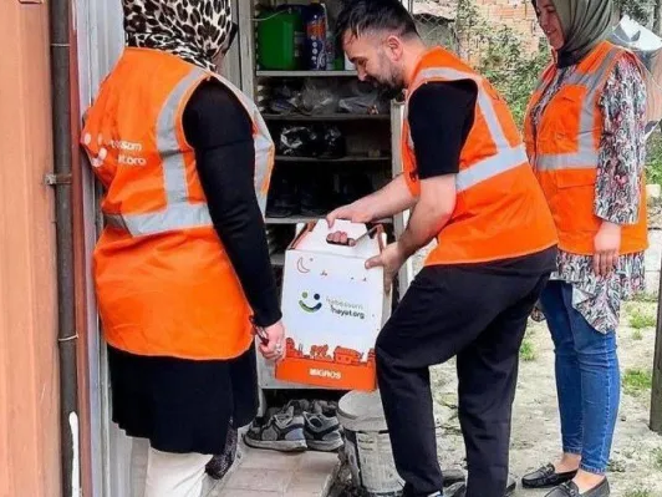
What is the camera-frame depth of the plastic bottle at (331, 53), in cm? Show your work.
Edges: (331, 31), (332, 70)
Physical size parallel to the image plane: about 18.5 cm
Size in pixels = sqrt((332 - 331)^2 + (70 - 31)^2) = 39 px
Focal length: about 970 px
Depth = focal length * physical size / size in pixels = 970 * 18.5 / 39 = 460.1 cm
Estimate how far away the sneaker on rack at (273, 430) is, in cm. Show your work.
Edges: (243, 436), (305, 437)
Physical size parallel to the image plane: about 26.5 cm
Size in pixels = sqrt((305 - 243)^2 + (437 - 436)^2) = 62 px
Depth = focal length * physical size / size in pixels = 970 * 26.5 / 62 = 414.6 cm
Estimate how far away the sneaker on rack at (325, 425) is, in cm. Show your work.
Edges: (323, 400), (323, 451)
Physical size parallel to the image plane: about 21.7 cm
Size in pixels = 451 - 400 = 51 px
Depth = focal length * physical size / size in pixels = 970 * 21.7 / 51 = 412.7 cm
